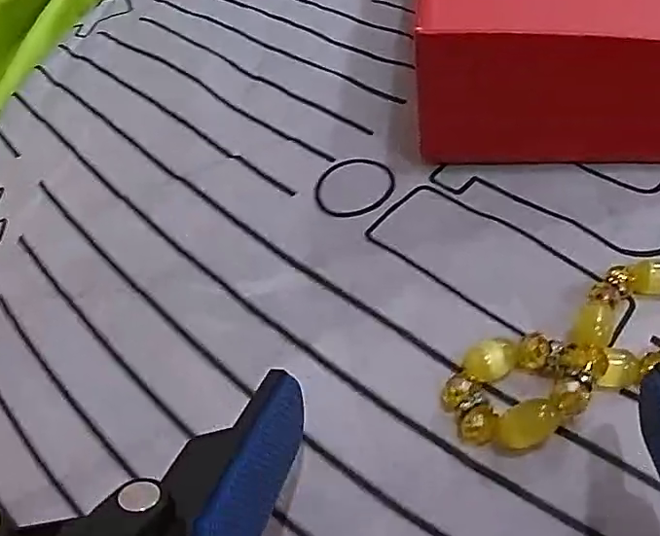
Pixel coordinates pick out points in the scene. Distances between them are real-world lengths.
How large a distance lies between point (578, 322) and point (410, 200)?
2.51 inches

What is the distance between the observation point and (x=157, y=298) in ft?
0.564

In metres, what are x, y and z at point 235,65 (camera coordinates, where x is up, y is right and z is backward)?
(0.083, -0.042, -0.240)

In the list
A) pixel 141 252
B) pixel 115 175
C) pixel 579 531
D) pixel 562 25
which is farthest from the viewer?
pixel 562 25

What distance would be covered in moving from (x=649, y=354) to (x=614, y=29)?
16.1cm

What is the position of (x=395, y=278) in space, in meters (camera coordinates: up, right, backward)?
(-0.003, 0.018, -0.165)

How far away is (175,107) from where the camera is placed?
226 mm

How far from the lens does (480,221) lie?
0.172 m

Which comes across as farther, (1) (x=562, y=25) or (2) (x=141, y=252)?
(1) (x=562, y=25)

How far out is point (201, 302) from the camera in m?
0.170

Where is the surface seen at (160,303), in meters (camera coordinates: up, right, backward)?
(-0.011, -0.050, -0.171)

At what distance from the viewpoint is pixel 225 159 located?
20.4cm

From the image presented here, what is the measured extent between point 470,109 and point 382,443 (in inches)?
3.79

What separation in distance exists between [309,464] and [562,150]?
12.0 cm

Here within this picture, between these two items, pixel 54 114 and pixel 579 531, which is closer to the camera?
pixel 579 531

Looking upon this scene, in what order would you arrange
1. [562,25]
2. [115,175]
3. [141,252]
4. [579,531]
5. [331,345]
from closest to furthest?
[579,531] < [331,345] < [141,252] < [115,175] < [562,25]

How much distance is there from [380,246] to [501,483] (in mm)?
76

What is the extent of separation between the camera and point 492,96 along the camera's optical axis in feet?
0.526

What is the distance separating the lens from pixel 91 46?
0.273m

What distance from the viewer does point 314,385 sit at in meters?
0.149

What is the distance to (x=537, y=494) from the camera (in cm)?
12.3

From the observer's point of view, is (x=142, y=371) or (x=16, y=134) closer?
(x=142, y=371)

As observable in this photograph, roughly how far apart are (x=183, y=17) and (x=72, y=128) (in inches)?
3.43
